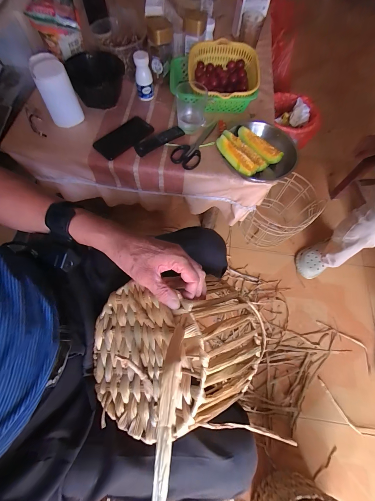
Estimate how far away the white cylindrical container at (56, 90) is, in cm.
59.2
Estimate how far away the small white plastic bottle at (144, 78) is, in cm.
65.0
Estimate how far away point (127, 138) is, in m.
0.618
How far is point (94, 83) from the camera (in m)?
0.613
